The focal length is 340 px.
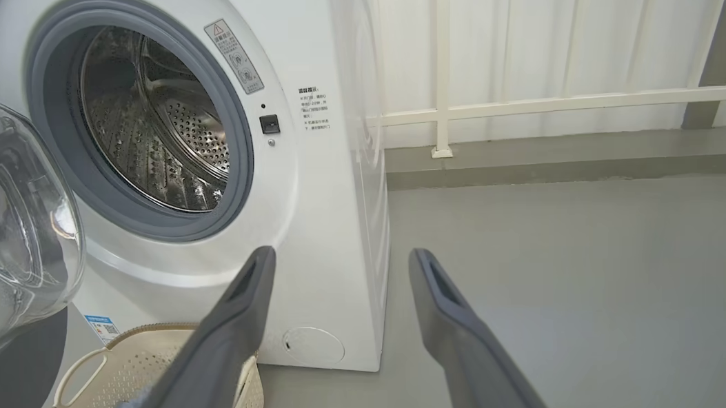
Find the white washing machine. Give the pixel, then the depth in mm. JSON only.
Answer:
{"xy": [325, 229], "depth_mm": 421}

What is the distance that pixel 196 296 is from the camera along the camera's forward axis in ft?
1.68

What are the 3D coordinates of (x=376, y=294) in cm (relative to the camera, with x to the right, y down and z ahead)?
(2.1, 14.3, 54.0)

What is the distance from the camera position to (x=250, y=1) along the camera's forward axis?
0.994ft

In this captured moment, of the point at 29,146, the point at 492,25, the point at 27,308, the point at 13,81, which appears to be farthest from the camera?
the point at 492,25

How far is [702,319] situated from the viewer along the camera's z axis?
0.60 metres

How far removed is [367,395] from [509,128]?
101.4cm

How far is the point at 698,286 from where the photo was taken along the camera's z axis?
668 mm

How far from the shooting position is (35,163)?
31.1 centimetres

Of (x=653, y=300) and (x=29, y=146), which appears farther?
(x=653, y=300)

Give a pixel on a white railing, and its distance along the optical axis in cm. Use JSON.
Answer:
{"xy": [547, 103], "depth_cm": 106.9}

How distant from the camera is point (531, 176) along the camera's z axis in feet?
3.61

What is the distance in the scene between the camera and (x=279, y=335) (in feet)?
1.76

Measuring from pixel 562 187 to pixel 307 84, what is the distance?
3.213 feet

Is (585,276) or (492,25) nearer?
(585,276)

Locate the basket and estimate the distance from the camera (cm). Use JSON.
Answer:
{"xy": [90, 375], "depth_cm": 47.2}

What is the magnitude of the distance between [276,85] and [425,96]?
0.83m

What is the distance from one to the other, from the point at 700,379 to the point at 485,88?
862 mm

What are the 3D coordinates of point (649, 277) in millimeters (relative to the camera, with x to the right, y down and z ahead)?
(566, 145, 703)

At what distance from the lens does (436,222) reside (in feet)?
3.13
